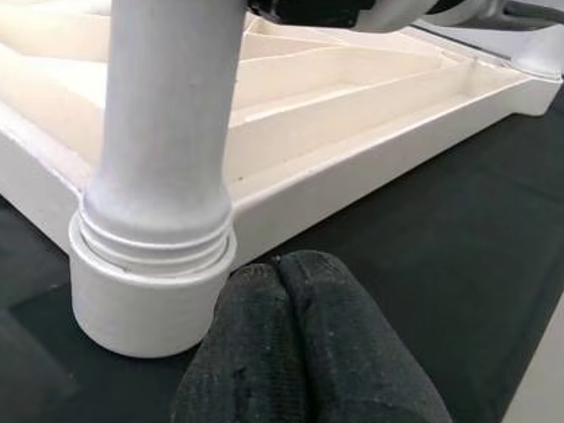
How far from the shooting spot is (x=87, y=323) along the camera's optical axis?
0.160 meters

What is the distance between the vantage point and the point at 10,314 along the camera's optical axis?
0.553ft

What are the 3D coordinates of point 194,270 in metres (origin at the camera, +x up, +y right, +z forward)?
(-0.017, -0.024, 0.151)

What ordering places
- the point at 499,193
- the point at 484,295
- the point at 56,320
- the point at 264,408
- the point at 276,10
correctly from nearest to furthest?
the point at 264,408 < the point at 276,10 < the point at 56,320 < the point at 484,295 < the point at 499,193

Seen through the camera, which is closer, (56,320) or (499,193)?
(56,320)

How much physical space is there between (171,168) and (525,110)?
16.48 inches

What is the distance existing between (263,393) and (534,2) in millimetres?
160

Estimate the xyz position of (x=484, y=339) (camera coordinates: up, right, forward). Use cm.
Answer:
(-5.0, 7.8, 21.7)

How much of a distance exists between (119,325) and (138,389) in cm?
1.9

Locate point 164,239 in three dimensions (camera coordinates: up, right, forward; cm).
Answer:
(-0.8, -3.1, 14.4)

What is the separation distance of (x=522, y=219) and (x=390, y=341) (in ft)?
0.885

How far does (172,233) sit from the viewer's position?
0.476ft

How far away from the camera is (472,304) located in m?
0.235

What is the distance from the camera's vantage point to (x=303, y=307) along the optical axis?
0.077 meters

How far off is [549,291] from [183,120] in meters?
0.202

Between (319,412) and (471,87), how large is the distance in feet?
1.495

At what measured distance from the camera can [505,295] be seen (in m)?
0.246

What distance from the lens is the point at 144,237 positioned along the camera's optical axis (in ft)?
0.469

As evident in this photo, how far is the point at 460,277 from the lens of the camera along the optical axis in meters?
0.248

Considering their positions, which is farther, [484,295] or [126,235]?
[484,295]

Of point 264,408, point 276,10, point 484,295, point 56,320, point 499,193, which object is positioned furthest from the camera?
point 499,193

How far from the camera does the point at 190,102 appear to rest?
0.427 ft
